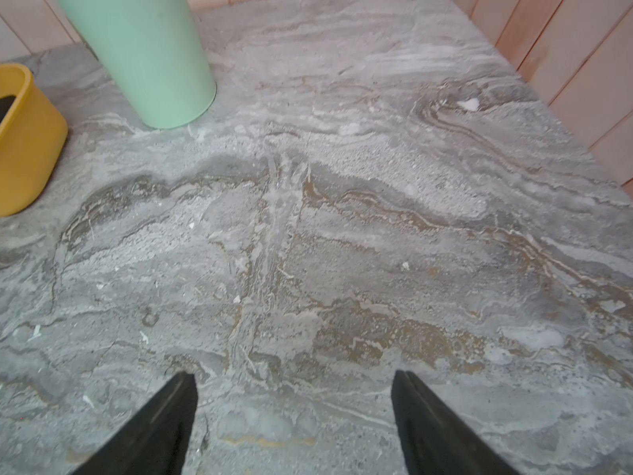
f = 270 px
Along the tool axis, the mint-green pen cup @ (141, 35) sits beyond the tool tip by 23.5 centimeters.
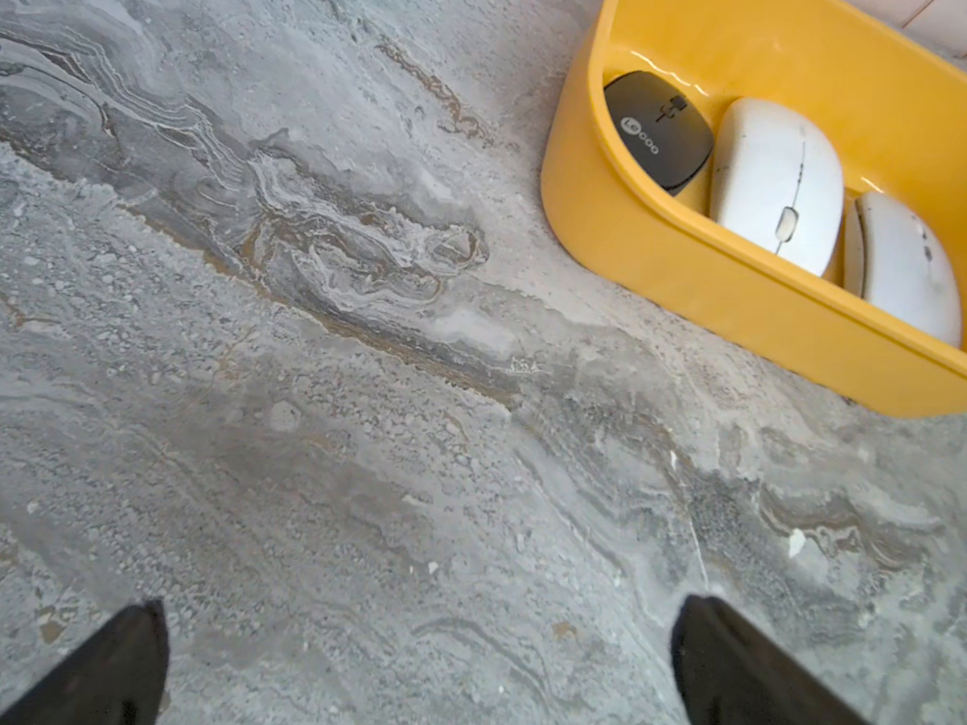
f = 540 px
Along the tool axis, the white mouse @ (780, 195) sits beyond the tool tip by 17.7 centimeters.
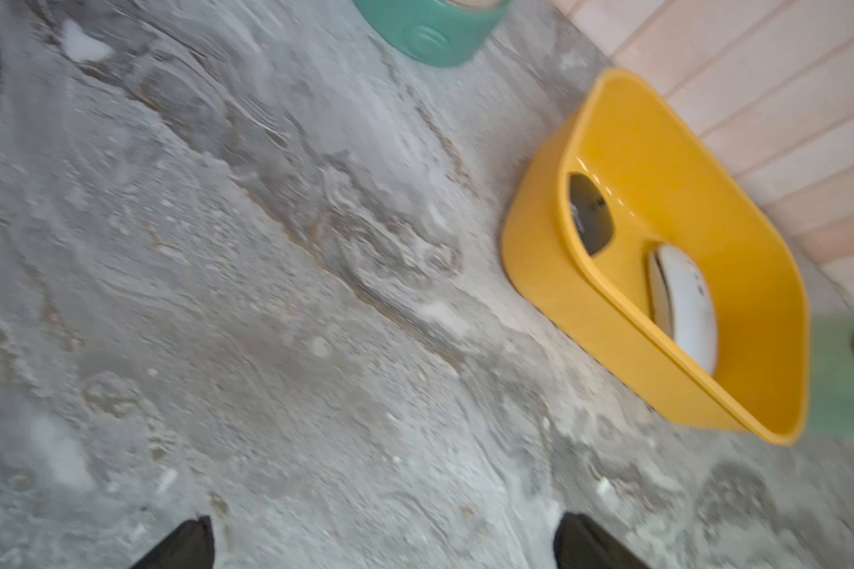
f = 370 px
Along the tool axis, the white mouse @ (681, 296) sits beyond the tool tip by 19.0 centimeters.
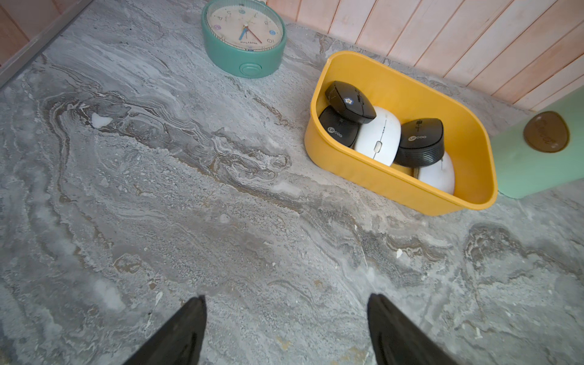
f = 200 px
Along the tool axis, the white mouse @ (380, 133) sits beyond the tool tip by 21.4 centimeters.
